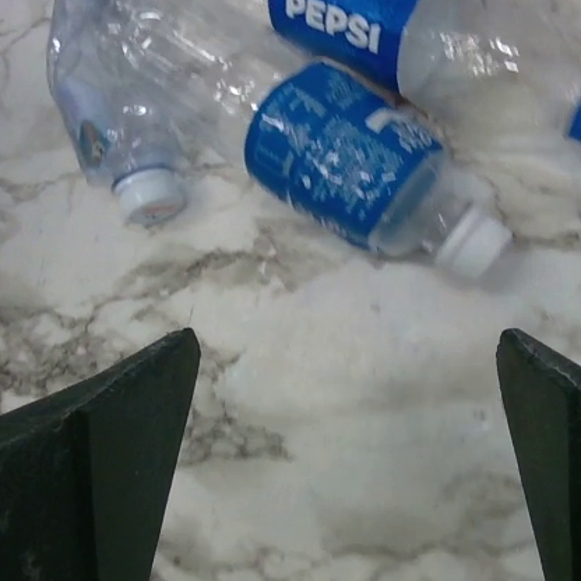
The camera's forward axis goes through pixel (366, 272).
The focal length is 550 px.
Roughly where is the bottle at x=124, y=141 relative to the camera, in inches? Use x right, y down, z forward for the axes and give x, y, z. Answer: (-5.0, -2.7, 11.2)
